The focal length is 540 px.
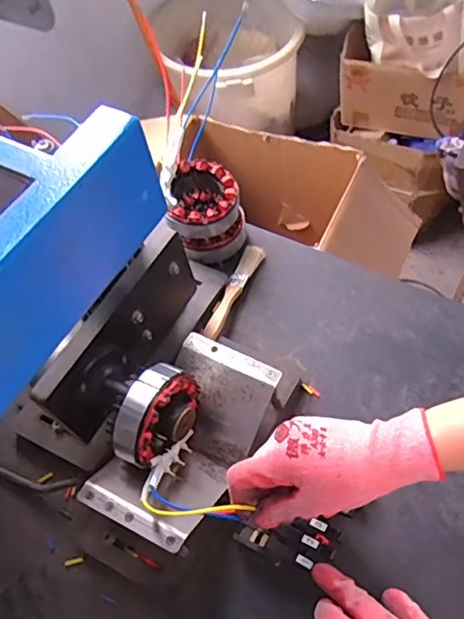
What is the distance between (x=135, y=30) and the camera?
1456mm

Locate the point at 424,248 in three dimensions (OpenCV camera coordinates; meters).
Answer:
(0.554, -0.164, 1.519)

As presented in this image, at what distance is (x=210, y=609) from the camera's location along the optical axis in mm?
430

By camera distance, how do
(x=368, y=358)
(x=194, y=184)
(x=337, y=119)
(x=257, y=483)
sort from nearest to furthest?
(x=257, y=483) < (x=368, y=358) < (x=194, y=184) < (x=337, y=119)

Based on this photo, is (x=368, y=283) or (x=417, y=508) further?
(x=368, y=283)

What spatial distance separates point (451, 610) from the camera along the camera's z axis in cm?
40.7

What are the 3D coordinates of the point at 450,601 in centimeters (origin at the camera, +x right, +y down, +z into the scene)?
(18.5, 24.7, 41.2)

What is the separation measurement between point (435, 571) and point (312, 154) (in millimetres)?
915

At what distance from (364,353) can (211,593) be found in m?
0.277

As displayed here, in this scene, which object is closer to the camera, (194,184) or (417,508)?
(417,508)

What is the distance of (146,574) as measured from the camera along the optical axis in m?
0.446

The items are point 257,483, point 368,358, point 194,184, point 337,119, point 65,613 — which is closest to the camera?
point 257,483

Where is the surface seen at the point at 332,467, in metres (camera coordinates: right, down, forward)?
(0.069, 0.108, 0.347)

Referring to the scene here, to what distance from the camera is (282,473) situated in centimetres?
35.7

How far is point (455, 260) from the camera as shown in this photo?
1459 millimetres

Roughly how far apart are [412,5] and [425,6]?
1.19 inches

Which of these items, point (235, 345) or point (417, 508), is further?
point (235, 345)

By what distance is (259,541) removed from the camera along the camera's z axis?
1.401 feet

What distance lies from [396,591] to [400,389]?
19.3cm

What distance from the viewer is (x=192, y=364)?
50.9 cm

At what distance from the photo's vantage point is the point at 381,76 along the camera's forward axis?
1.295 metres

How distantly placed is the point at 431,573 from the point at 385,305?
0.275 meters

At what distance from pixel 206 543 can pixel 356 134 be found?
1215 mm
